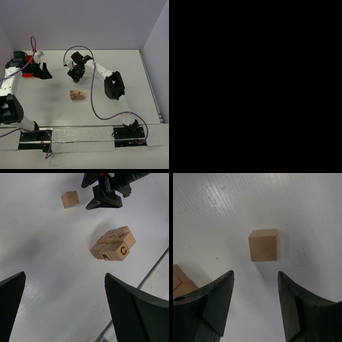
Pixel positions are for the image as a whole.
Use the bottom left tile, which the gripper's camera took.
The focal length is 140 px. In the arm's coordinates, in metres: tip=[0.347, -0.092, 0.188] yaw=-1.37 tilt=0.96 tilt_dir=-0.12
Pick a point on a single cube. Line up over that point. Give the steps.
Single cube: pixel (70, 199)
Spot straight below the gripper: (34, 266)
Error right in the picture: about 0.073 m
Error up in the picture: about 0.155 m
Picture right, in the arm's axes = (cos(yaw), sin(yaw)) = (cos(-1.37), sin(-1.37)) = (0.199, -0.980)
Picture up, in the arm's axes = (-sin(yaw), cos(yaw)) = (0.980, 0.199)
Move = error right * picture right + error up * picture up = 0.073 * (0.199, -0.980) + 0.155 * (0.980, 0.199) = (0.166, -0.041) m
Goal = tip + move = (0.347, -0.092) + (0.166, -0.041) = (0.513, -0.133) m
Length of the move = sqrt(0.166^2 + (-0.041)^2) = 0.171 m
Already lined up (within 0.02 m)? 0.171 >= 0.02, so no
